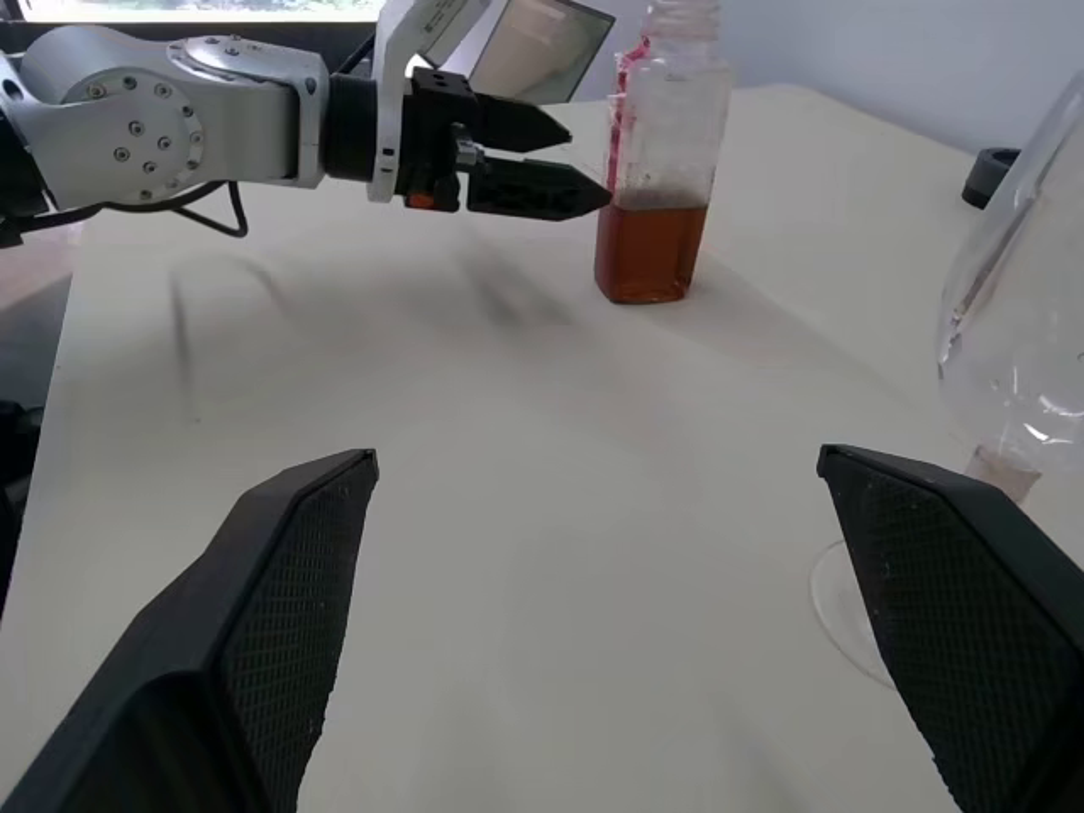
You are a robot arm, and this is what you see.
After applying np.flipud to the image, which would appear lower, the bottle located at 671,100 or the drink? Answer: the bottle
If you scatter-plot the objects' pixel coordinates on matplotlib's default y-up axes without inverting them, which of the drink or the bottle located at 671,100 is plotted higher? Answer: the drink
